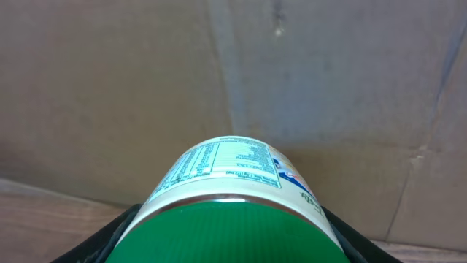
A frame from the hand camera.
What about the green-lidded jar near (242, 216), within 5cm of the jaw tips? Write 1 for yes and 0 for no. 1
